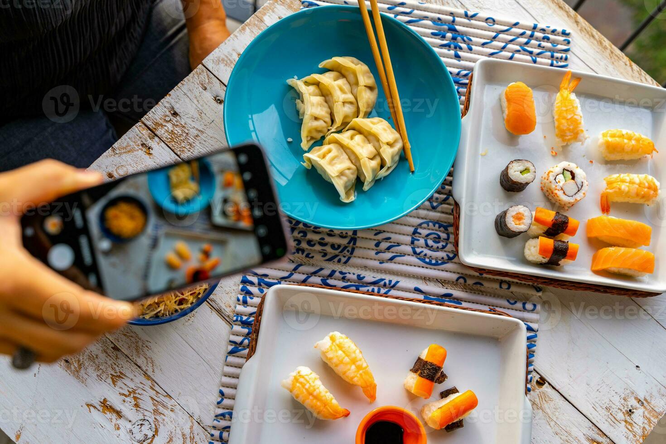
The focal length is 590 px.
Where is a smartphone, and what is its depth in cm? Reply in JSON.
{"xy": [163, 226], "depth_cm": 40.5}
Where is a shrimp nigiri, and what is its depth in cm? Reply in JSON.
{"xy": [568, 113], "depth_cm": 60.8}
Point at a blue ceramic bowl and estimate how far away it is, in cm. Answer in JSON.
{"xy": [282, 121], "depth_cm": 58.9}
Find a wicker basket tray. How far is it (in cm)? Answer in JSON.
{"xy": [531, 277], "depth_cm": 58.3}
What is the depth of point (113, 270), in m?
0.401
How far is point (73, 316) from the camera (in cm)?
37.9
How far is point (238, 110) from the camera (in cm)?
56.6
